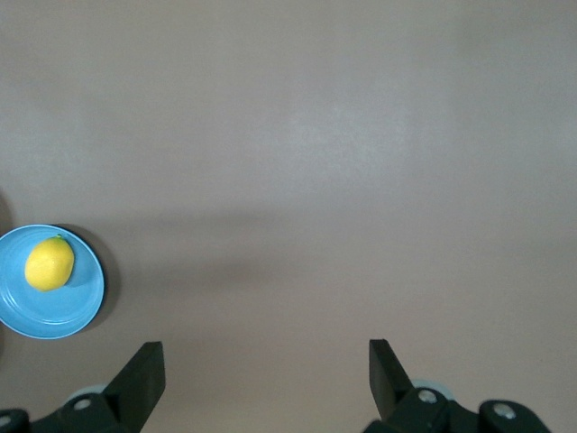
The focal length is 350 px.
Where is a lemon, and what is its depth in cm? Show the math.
Position in the image: (50, 259)
Edges: (33, 248), (66, 281)
Apparent size = √((66 − 33)² + (281 − 248)²) = 47 px
Real size ≈ 7.0 cm
Distance = focal length × real size ÷ apparent size = 350 × 7.0 ÷ 47 = 52.1 cm
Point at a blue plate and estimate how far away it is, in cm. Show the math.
Position in the image: (57, 313)
Edges: (52, 225), (52, 338)
Apparent size = 338 − 225 = 113 px
Real size ≈ 19.6 cm
Distance = focal length × real size ÷ apparent size = 350 × 19.6 ÷ 113 = 60.7 cm
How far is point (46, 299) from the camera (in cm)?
59.9
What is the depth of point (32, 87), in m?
0.566
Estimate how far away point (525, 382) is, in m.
0.650
